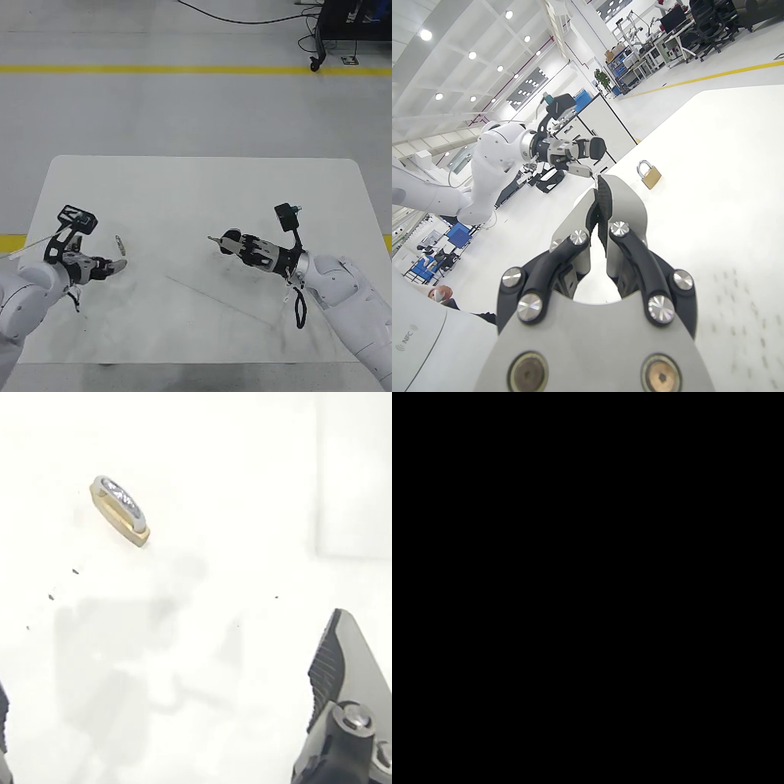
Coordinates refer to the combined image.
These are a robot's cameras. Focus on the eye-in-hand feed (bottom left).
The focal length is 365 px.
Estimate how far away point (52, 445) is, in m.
0.252
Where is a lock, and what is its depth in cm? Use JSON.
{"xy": [120, 512], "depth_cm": 22.6}
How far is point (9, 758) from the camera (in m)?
0.245
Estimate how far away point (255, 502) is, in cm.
26.3
